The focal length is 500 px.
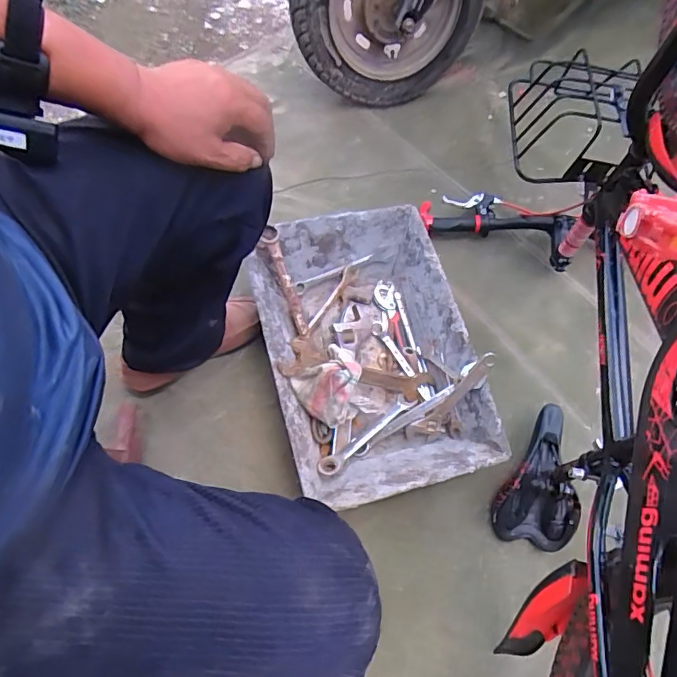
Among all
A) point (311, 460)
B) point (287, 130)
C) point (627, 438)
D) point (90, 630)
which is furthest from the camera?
point (287, 130)

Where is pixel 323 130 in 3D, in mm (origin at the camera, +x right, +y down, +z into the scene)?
(-26, -451, 1116)

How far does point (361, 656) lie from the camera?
0.34 m

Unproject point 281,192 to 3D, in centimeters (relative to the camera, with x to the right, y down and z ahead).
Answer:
(-10.9, -29.4, 104.2)

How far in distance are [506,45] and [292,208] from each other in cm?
71.0

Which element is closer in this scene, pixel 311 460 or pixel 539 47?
pixel 311 460

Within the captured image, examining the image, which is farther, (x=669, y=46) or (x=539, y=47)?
(x=539, y=47)

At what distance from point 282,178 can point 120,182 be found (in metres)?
0.59

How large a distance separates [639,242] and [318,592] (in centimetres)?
32.3

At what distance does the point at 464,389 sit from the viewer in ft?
2.52

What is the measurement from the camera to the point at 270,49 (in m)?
1.26

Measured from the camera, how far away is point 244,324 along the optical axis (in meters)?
0.87

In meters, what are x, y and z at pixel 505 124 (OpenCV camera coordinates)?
(0.371, -0.466, 1.089)

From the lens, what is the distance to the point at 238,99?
18.21 inches

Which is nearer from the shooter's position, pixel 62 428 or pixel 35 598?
pixel 35 598

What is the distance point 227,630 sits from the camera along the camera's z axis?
31.2 cm

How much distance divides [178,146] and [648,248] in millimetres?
384

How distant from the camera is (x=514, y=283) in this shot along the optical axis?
1.01 m

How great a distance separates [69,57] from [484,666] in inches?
33.30

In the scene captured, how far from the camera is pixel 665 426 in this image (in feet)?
1.40

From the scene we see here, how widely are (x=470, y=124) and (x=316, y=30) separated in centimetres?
38.1

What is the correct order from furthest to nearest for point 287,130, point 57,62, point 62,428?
point 287,130 > point 57,62 > point 62,428

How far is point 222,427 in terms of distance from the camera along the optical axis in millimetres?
824
